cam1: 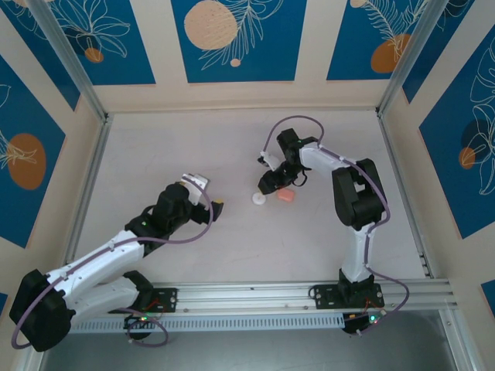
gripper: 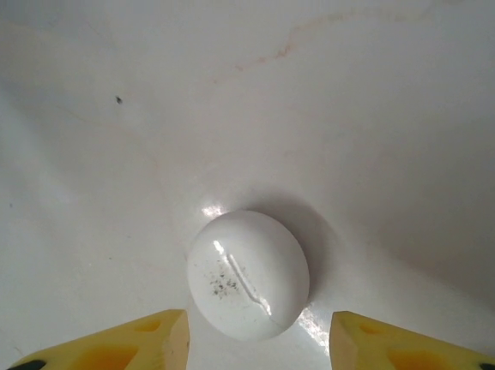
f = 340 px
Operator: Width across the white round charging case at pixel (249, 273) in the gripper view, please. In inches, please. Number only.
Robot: 2
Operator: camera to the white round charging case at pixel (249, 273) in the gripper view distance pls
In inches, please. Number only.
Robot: 5
